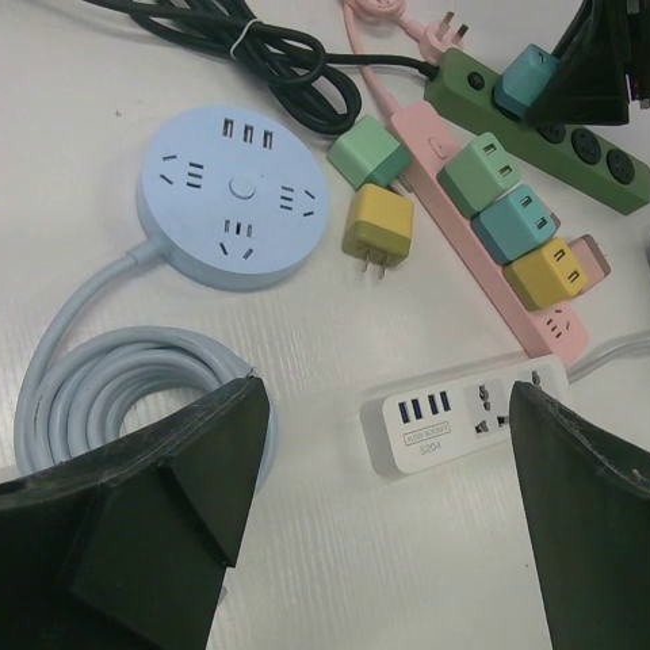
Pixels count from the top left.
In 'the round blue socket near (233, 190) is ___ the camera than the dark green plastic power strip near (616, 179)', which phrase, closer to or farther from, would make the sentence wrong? Farther from
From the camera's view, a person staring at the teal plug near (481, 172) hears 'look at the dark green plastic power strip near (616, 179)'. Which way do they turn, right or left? Right
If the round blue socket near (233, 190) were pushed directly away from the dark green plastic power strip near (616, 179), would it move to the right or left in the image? Left
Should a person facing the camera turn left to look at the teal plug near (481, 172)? Yes
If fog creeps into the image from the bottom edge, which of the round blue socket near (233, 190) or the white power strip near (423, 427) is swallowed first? The white power strip
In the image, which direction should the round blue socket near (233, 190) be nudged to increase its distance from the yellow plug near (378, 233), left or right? Left
